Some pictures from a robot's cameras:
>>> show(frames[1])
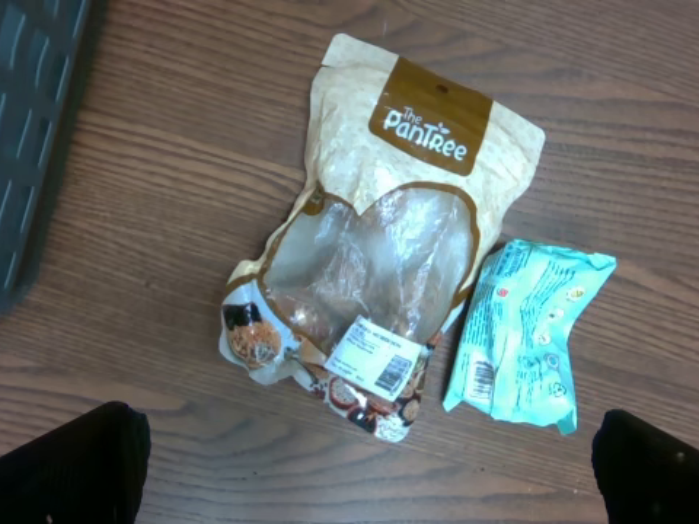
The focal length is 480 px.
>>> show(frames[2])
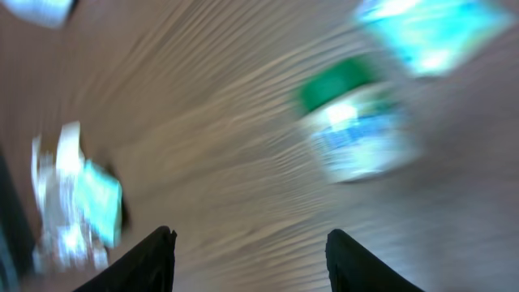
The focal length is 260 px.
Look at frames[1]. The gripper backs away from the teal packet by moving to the left.
